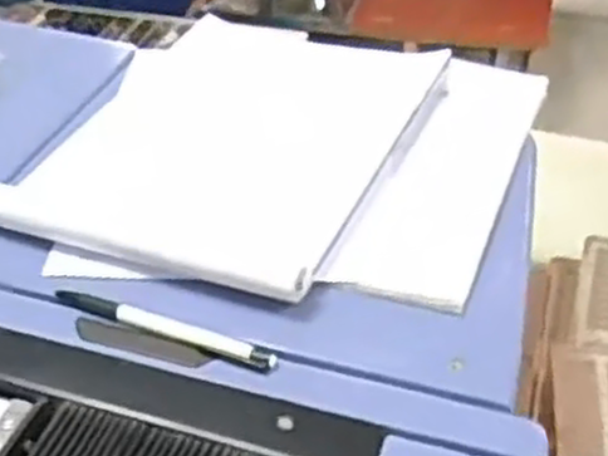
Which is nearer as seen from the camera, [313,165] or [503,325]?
[503,325]

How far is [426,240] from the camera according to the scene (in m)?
0.598

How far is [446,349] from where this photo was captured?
533mm

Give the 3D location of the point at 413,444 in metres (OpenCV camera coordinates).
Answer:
(0.053, 0.105, 0.487)

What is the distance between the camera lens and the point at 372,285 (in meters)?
0.570

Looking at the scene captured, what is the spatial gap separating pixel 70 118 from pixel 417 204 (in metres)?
0.279

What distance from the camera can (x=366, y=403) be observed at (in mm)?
507

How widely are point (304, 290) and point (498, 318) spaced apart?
10.7cm

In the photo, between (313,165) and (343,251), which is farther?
(313,165)

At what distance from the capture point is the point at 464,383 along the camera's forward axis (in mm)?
514

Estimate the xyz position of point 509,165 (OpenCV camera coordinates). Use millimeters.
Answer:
(135, -42, 668)

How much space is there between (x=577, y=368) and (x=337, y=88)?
26.7cm

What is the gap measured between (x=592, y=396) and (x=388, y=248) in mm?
215

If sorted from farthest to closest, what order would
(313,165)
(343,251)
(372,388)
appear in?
(313,165) > (343,251) > (372,388)

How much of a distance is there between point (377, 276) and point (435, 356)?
0.217 feet

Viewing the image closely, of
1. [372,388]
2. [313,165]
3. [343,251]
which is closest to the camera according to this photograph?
[372,388]

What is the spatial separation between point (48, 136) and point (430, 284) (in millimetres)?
317

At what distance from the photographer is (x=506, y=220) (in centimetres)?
62.2

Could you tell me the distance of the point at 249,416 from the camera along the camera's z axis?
50.1 cm

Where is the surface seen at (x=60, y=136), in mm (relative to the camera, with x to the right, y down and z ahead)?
(-178, -67, 710)

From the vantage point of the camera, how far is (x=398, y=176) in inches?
25.54

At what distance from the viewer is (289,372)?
0.522 metres
